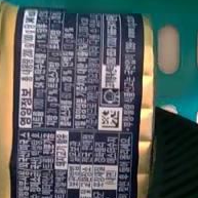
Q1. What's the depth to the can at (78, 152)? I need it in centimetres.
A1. Approximately 11.4 cm.

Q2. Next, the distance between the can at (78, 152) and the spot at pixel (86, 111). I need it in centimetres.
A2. Approximately 1.2 cm.

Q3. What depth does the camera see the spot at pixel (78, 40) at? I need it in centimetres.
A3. Approximately 11.7 cm.

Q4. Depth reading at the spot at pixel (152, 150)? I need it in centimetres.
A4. Approximately 11.7 cm.

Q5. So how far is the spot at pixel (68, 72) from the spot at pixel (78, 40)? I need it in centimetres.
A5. Approximately 1.0 cm.

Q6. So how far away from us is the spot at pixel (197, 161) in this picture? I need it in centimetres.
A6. Approximately 10.7 cm.

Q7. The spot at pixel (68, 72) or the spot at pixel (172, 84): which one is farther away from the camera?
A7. The spot at pixel (172, 84).

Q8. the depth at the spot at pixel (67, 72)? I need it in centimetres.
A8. Approximately 11.6 cm.

